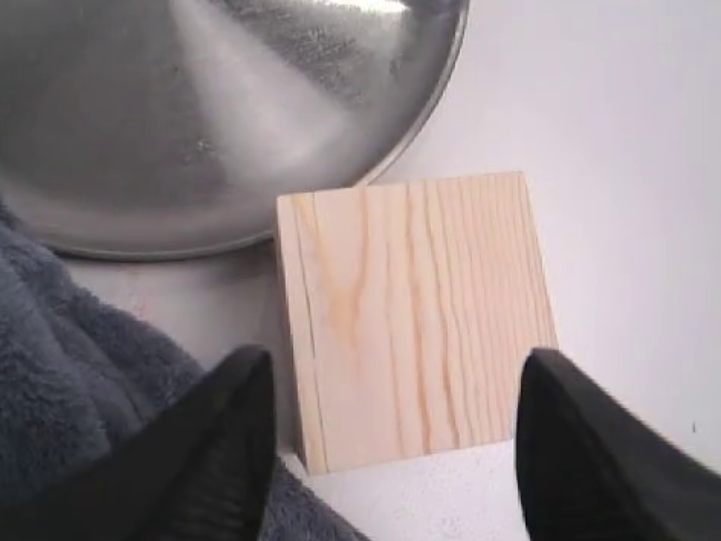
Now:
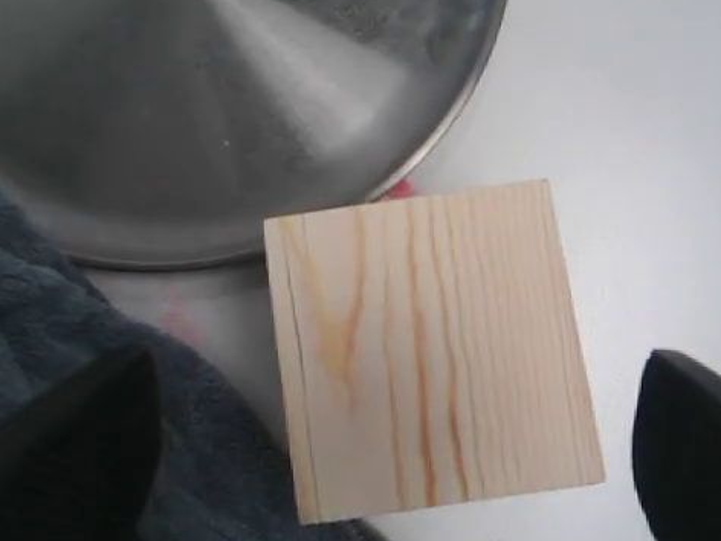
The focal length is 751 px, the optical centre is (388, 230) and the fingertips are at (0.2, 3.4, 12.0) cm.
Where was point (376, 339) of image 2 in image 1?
[379, 306]
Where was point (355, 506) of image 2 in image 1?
[359, 458]
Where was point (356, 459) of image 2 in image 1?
[361, 414]
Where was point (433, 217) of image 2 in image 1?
[427, 199]
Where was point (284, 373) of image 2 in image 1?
[295, 339]
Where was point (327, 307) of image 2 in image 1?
[335, 277]
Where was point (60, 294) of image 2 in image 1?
[55, 270]
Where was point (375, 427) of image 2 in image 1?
[377, 385]
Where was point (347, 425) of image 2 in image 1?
[353, 384]
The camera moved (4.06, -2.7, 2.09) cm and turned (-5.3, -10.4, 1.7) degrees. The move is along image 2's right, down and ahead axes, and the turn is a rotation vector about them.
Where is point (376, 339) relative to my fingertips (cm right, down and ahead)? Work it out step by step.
Match in image 1: (379, 306)
Lens distortion: small
Corrected for the turn = (379, 306) rotated by (5.3, 10.4, -1.7) degrees = (518, 235)
Shift in x = 518 - 376 = 142 px
Pixels from centre = 518 - 388 = 130 px
Depth = (focal length × move right - pixels from centre × move ahead) / shift = (751 × 4.06 - 130 × 2.09) / 142 = (3049.06 - 271.7) / 142 = 2777.36 / 142 = 19.6 cm
Right of the camera = (x - centre x) × depth / focal length = (376 - 388) × 19.6 / 751 = -0.3 cm
Down from the camera = (y - centre y) × depth / focal length = (339 - 230) × 19.6 / 751 = 2.8 cm
From the fingertips = (right, down, depth) - fingertips = (-0.3, 2.8, 19.6) - (0.2, 3.4, 12.0) = (-0.5, -0.6, 7.6) cm
Between the fingers? no
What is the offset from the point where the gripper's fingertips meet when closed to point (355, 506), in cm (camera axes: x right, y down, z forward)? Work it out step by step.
Match in image 1: (359, 458)
Lens distortion: small
Corrected for the turn = (359, 458) rotated by (5.3, 10.4, -1.7) degrees = (501, 384)
Shift in x = 501 - 355 = 146 px
Pixels from centre = 501 - 388 = 113 px
Depth = (focal length × move right - pixels from centre × move ahead) / shift = (751 × 4.06 - 113 × 2.09) / 146 = (3049.06 - 236.17) / 146 = 2812.89 / 146 = 19.3 cm
Right of the camera = (x - centre x) × depth / focal length = (355 - 388) × 19.3 / 751 = -0.8 cm
Down from the camera = (y - centre y) × depth / focal length = (506 - 230) × 19.3 / 751 = 7.1 cm
From the fingertips = (right, down, depth) - fingertips = (-0.8, 7.1, 19.3) - (0.2, 3.4, 12.0) = (-1.0, 3.7, 7.3) cm
Between the fingers? no
